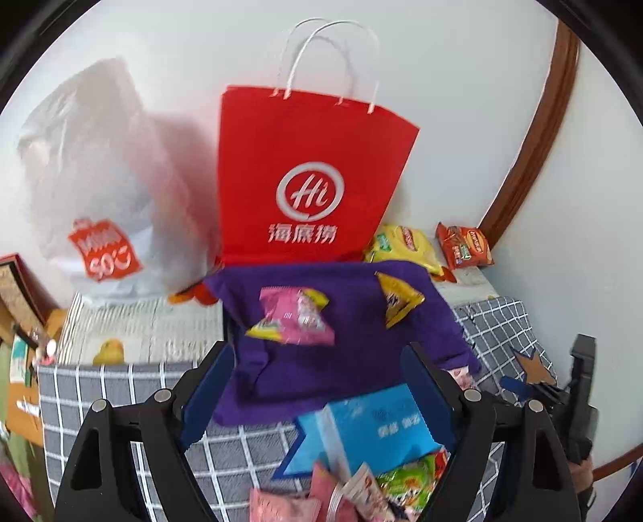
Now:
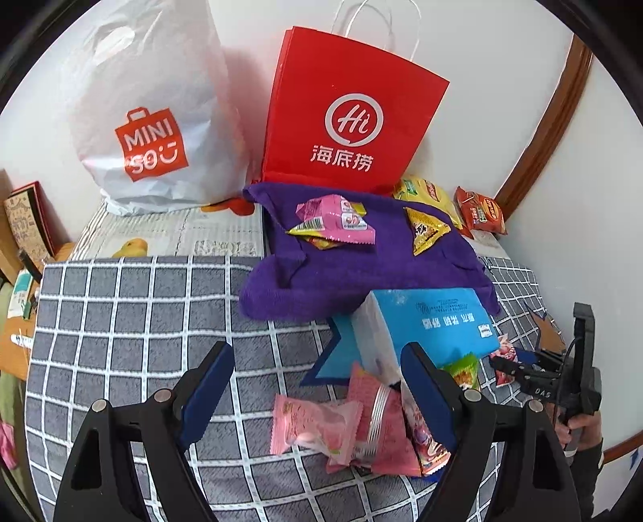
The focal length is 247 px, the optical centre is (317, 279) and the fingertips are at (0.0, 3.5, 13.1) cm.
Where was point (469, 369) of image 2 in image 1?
[418, 478]
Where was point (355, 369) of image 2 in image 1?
[315, 470]
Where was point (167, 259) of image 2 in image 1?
[142, 368]
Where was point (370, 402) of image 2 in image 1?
[327, 501]
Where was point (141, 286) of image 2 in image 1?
[124, 396]
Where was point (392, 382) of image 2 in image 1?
[345, 482]
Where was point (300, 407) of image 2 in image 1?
[270, 502]
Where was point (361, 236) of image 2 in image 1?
[319, 338]
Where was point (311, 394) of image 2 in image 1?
[280, 486]
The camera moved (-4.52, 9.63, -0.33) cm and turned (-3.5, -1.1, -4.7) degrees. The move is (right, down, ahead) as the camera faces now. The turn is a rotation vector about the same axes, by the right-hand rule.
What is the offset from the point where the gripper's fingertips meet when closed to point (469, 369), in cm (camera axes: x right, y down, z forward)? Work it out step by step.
Match in image 1: (418, 478)
Lens distortion: too large to triangulate
Depth by eye ≈ 15.7 cm
Right of the camera ≈ 11.9 cm
Down from the camera ≈ 7.0 cm
Offset = (right, down, depth) - fingertips = (11.9, 7.0, 15.7) - (0.0, 3.5, 13.1) = (11.9, 3.5, 2.6) cm
If I closed now, would that point be between the fingertips? no
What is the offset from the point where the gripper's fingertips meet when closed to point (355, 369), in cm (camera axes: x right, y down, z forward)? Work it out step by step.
Match in image 1: (315, 470)
Lens distortion: too large to triangulate
Depth by eye ≈ 20.4 cm
Right of the camera ≈ 3.3 cm
Down from the camera ≈ 7.9 cm
Offset = (right, down, depth) - fingertips = (3.3, 7.9, 20.4) - (0.0, 3.5, 13.1) = (3.3, 4.4, 7.3) cm
If I closed now, would that point be between the fingertips? no
